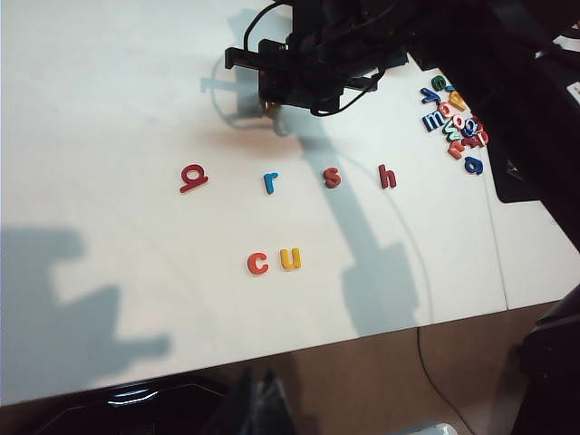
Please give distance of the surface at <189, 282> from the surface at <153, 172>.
The Euclidean distance from the surface at <189, 282> to the surface at <153, 172> measures 11.8 cm.
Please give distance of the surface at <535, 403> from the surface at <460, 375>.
The Euclidean distance from the surface at <535, 403> to the surface at <460, 375> measures 134.9 cm.
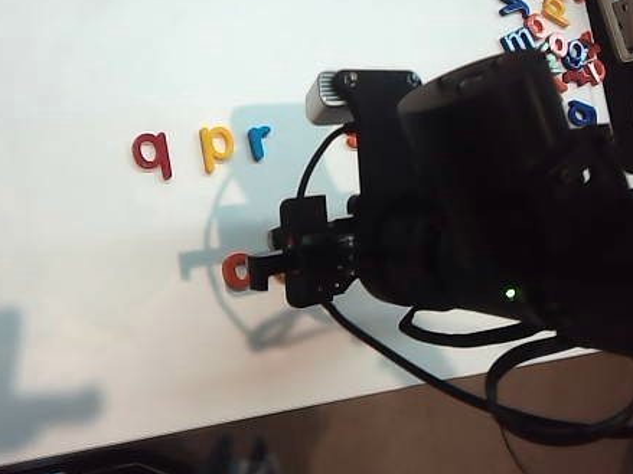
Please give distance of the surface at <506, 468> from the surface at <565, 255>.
The Euclidean distance from the surface at <506, 468> to the surface at <565, 255> measures 135.2 cm.
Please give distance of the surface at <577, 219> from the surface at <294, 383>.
The Euclidean distance from the surface at <577, 219> to the surface at <294, 383> measures 26.8 cm.
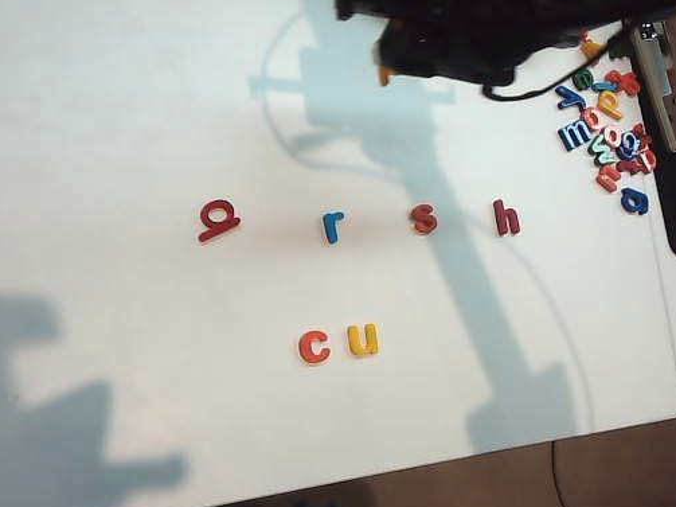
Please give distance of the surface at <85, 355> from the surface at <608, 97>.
The Euclidean distance from the surface at <85, 355> to the surface at <608, 97> measures 54.4 cm.
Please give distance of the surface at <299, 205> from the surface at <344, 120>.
The Euclidean distance from the surface at <299, 205> to the surface at <344, 120> measures 8.6 cm.
